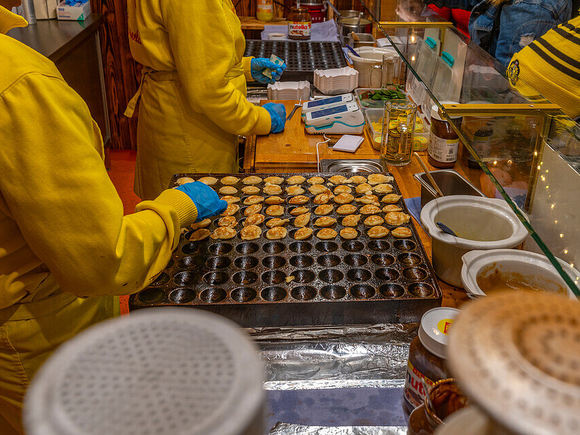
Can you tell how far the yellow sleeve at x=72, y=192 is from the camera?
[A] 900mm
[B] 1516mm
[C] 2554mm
[A]
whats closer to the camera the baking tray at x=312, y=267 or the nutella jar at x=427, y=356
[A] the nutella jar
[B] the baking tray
[A]
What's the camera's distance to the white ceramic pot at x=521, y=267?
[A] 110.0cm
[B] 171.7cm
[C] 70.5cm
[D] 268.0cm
[A]
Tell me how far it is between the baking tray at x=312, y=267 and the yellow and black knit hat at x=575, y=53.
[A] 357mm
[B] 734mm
[B]
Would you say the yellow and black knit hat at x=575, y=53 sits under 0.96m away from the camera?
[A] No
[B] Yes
[A]
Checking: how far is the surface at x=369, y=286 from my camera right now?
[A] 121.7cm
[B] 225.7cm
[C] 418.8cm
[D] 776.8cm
[A]
